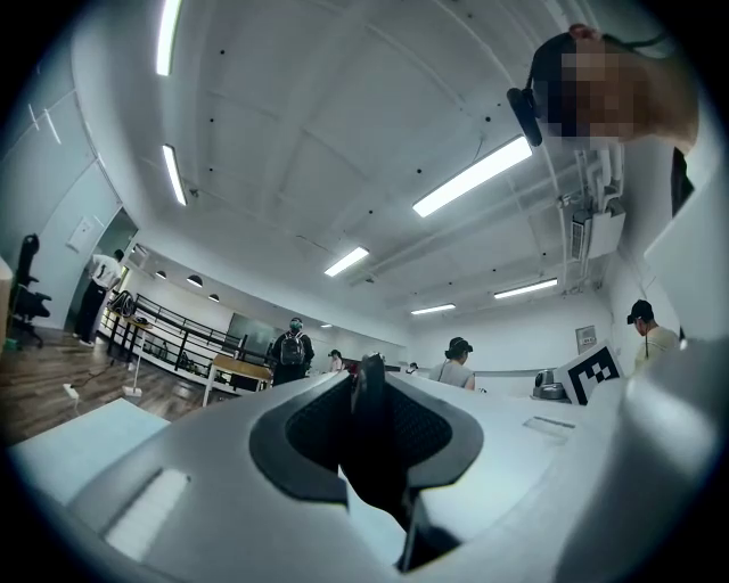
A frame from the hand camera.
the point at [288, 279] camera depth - 4.11 m.
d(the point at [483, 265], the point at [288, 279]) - 4.48 m.
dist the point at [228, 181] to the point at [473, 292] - 6.01 m.
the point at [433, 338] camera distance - 5.21 m.
